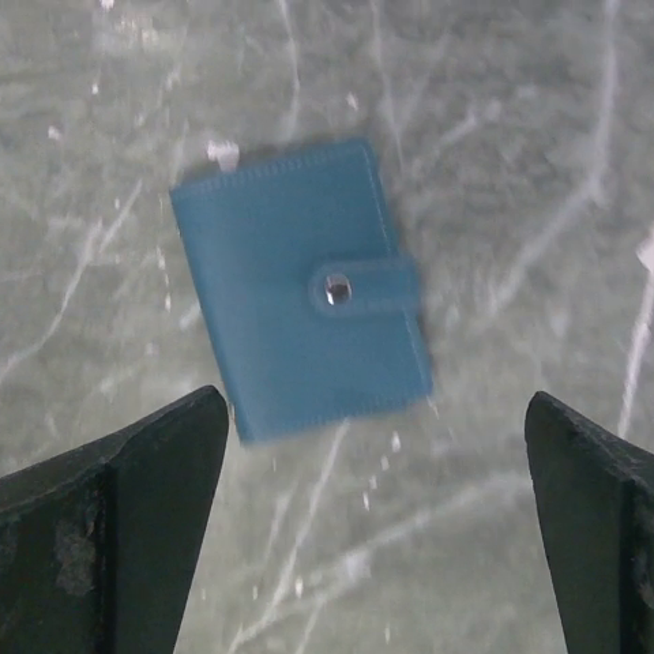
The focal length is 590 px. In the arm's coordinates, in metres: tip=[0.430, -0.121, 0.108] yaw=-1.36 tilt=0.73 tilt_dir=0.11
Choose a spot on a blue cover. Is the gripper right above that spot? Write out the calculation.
Blue cover: at (304, 275)
Where the gripper would land: (363, 340)
Offset right in the picture ≈ -0.022 m
Offset up in the picture ≈ 0.025 m
Picture right, in the arm's axes = (cos(yaw), sin(yaw)) = (cos(-1.36), sin(-1.36)) = (0.209, -0.978)
Picture up, in the arm's axes = (-sin(yaw), cos(yaw)) = (0.978, 0.209)
Move = offset right × picture right + offset up × picture up = -0.022 × (0.209, -0.978) + 0.025 × (0.978, 0.209) = (0.020, 0.027) m
Goal = tip + move = (0.430, -0.121) + (0.020, 0.027) = (0.450, -0.094) m
Length of the move = √(0.020² + 0.027²) = 0.034 m
Lined up (within 0.02 m)? 0.034 ≥ 0.02, so no
